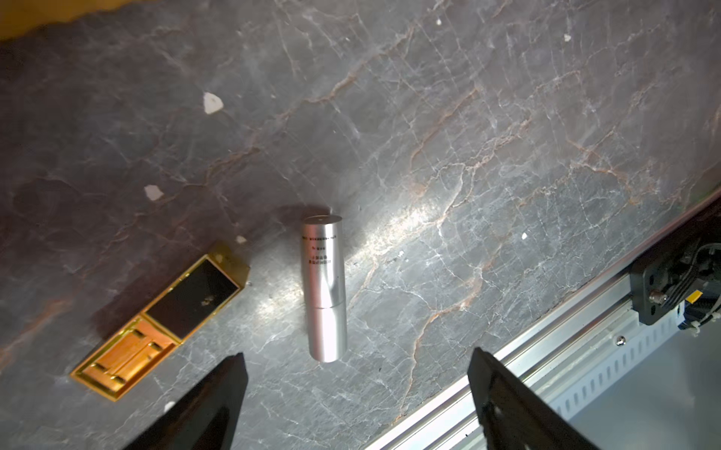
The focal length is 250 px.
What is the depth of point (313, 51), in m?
0.127
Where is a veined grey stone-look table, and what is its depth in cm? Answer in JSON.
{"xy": [468, 156], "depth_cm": 16.4}
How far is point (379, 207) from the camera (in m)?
0.155
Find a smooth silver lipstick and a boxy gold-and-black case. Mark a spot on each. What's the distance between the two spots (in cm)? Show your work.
Smooth silver lipstick: at (323, 287), depth ≈ 13.7 cm
Boxy gold-and-black case: at (164, 319), depth ≈ 11.4 cm
Offset across the image ≈ 6.9 cm
Depth offset = 13.7 - 11.4 = 2.3 cm
Total distance = √(offset across the image² + depth offset²) = √(6.9² + 2.3²) = 7.3 cm
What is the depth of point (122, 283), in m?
0.126
